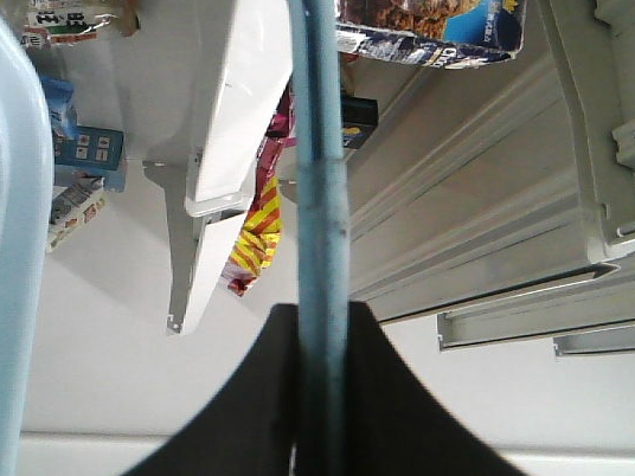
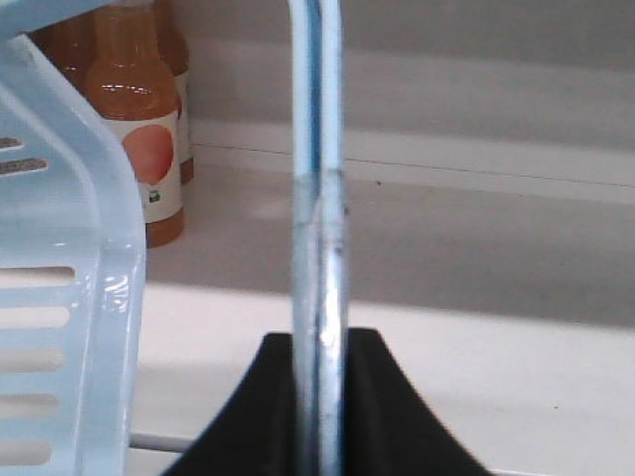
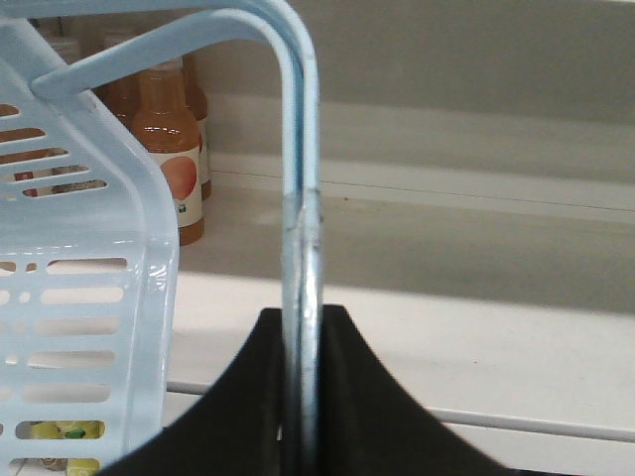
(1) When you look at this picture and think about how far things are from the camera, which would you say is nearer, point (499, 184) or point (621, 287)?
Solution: point (621, 287)
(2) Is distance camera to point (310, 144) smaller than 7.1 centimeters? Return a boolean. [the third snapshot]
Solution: false
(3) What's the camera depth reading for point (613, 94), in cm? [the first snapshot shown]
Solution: 44.5 centimeters
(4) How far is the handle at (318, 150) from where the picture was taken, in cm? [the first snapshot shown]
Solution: 10.1 centimeters
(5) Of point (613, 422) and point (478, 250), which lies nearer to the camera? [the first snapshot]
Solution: point (478, 250)
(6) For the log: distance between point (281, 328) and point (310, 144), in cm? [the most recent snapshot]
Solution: 4.3 centimeters
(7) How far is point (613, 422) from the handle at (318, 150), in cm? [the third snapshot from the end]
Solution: 166.2 centimeters
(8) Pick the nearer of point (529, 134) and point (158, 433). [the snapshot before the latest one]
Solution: point (158, 433)
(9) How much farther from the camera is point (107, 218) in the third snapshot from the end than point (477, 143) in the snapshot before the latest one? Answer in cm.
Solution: 70.8 centimeters
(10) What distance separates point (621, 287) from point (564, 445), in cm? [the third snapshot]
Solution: 23.0 centimeters
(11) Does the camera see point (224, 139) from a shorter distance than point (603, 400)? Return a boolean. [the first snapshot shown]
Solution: true
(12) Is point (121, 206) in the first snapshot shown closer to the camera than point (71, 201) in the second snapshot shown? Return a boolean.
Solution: false
